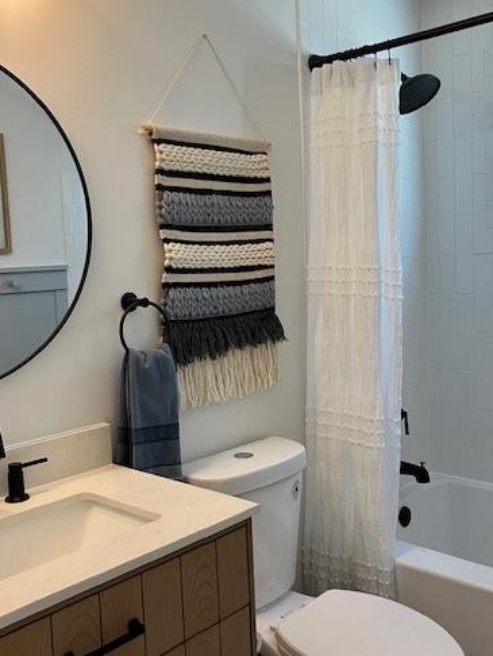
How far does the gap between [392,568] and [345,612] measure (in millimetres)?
398

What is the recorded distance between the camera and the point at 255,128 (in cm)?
224

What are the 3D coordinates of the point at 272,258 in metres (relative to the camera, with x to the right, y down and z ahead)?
(0.08, -0.22, 2.26)

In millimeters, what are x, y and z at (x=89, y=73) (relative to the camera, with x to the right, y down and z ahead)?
(-394, -640, 1782)

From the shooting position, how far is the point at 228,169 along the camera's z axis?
6.91 ft

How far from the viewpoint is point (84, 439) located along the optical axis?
178cm

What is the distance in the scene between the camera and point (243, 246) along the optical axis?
2.15m

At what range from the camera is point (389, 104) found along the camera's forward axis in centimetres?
218

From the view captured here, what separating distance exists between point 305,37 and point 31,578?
1915 millimetres

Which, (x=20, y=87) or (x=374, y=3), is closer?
(x=20, y=87)

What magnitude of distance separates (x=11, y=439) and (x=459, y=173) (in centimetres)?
208

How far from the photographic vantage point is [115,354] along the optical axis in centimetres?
187

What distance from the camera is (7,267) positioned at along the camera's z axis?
5.39ft

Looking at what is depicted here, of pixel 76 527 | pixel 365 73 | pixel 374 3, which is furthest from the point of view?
pixel 374 3

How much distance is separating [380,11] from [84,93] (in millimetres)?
1455

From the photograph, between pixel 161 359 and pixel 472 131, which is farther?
pixel 472 131

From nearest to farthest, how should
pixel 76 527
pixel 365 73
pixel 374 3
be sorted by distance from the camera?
1. pixel 76 527
2. pixel 365 73
3. pixel 374 3

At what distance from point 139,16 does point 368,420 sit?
4.42 feet

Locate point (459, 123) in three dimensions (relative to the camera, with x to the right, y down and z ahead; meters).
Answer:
(0.87, -0.84, 2.87)

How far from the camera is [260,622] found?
1963mm

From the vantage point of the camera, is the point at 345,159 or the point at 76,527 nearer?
the point at 76,527

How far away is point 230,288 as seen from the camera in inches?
83.5

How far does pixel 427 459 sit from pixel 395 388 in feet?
3.21
